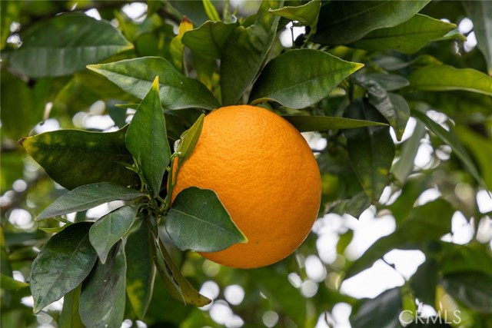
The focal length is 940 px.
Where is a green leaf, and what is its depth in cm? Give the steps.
Position in the image: (167, 81)
Edge pixels: (88, 66), (218, 103)
Apparent size = √((218 − 88)² + (103 − 66)²) = 135 px
Physical size ≈ 7.2 cm
Distance from the camera = focal length × physical size / apparent size = 940 × 7.2 / 135 = 50.1 cm
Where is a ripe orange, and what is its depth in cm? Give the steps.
Position in the image: (256, 182)
Edge pixels: (228, 107), (284, 257)
Apparent size = √((284 − 228)² + (257 − 107)²) = 160 px
Physical size ≈ 7.9 cm
Distance from the camera = focal length × physical size / apparent size = 940 × 7.9 / 160 = 46.4 cm
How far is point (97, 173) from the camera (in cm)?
48.0
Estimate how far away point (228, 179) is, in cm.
45.1
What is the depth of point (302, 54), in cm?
48.4
